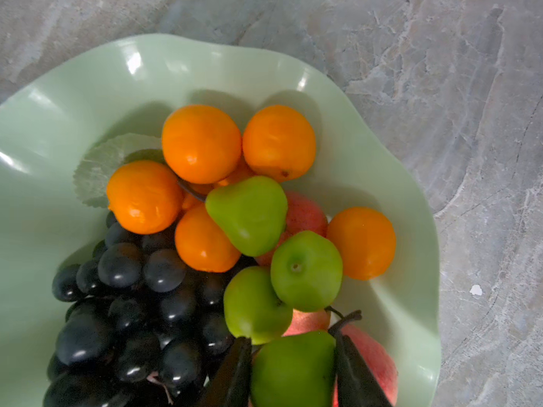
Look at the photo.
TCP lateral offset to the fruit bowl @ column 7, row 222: left: 0.127 meters
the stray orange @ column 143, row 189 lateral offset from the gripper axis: left: 0.063 meters
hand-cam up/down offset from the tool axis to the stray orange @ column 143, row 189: up: 0.041 meters
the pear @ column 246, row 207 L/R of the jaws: left
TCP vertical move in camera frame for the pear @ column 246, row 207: up
